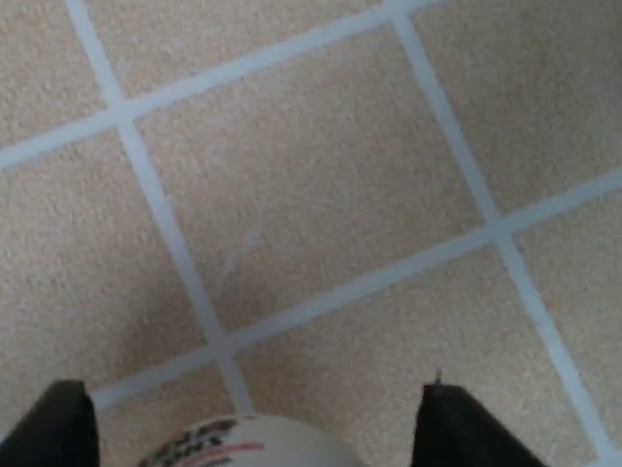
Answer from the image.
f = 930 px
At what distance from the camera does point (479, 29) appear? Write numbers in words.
six inches
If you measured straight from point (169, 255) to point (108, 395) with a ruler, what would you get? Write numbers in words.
one inch
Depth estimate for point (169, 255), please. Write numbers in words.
five inches
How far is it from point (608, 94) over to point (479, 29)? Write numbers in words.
one inch
